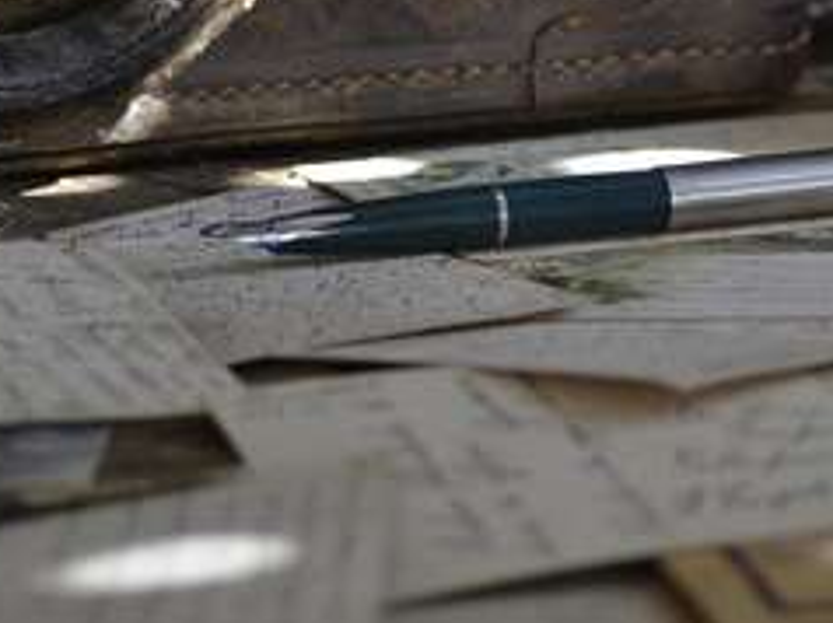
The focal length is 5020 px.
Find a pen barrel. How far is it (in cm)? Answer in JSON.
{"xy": [509, 215], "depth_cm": 92.0}
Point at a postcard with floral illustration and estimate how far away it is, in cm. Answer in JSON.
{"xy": [806, 274], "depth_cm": 90.8}
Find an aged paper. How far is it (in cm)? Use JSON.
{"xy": [677, 470], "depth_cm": 82.2}
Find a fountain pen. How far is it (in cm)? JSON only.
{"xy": [610, 201], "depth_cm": 92.7}
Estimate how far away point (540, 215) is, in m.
0.922
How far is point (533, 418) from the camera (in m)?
0.841
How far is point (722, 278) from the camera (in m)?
0.905
